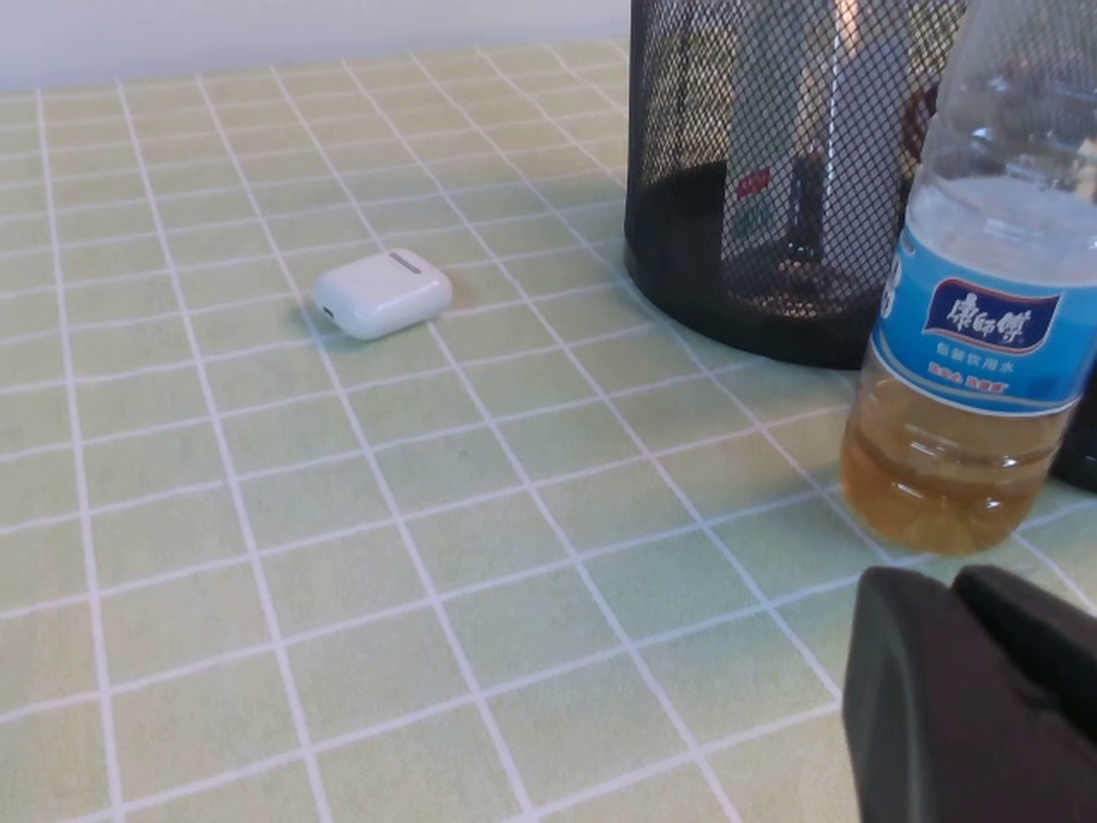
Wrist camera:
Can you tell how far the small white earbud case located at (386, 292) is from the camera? approximately 43.7cm
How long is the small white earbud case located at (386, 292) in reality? approximately 5.4cm
